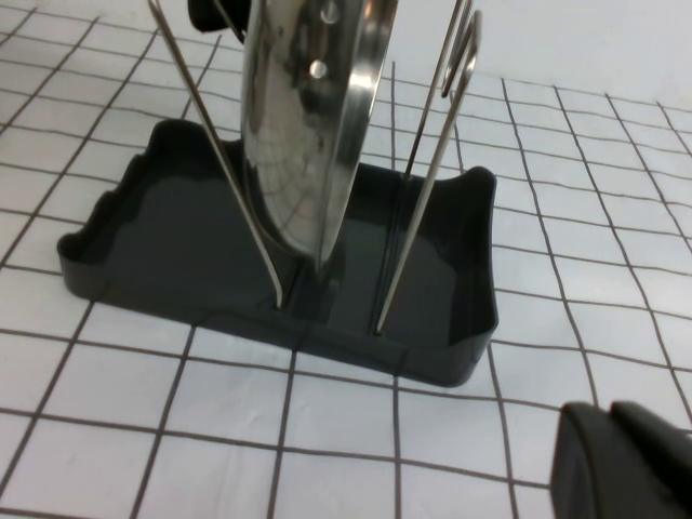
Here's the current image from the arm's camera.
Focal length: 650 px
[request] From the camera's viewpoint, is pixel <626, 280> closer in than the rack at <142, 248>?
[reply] no
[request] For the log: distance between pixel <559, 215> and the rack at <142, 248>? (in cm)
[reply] about 26.8 centimetres
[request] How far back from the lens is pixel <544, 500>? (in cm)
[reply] about 28.4 centimetres
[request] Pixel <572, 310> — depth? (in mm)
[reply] about 374 millimetres
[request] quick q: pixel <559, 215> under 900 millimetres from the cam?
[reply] yes
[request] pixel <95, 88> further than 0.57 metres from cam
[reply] no
